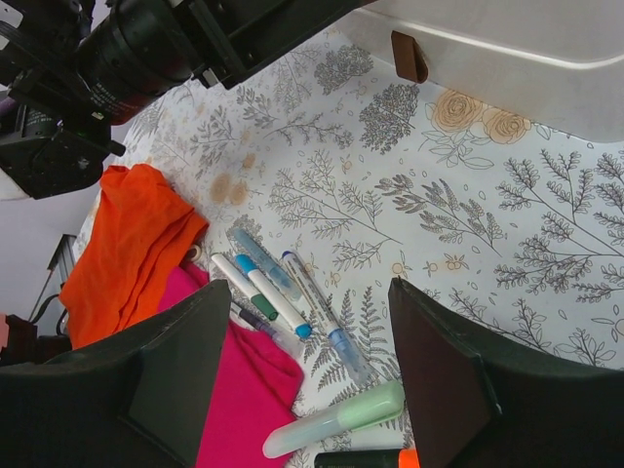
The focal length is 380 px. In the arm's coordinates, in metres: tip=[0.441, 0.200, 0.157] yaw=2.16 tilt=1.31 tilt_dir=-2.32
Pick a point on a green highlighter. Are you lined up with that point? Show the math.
Green highlighter: at (377, 405)
Where the gripper would land if lowered vertically: (447, 325)
Offset right in the picture ≈ -0.044 m
Offset up in the picture ≈ -0.049 m
Picture right, in the arm's axes = (cos(yaw), sin(yaw)) = (cos(2.16), sin(2.16)) = (-0.556, 0.831)
Picture up, in the arm's axes = (-sin(yaw), cos(yaw)) = (-0.831, -0.556)
Move = offset right * picture right + offset up * picture up = -0.044 * (-0.556, 0.831) + (-0.049) * (-0.831, -0.556) = (0.065, -0.009) m
Target = tip + move = (0.441, 0.200) + (0.065, -0.009) = (0.506, 0.191) m
Distance to move = sqrt(0.065^2 + (-0.009)^2) = 0.066 m
Lined up (within 0.02 m)? 0.066 >= 0.02, so no
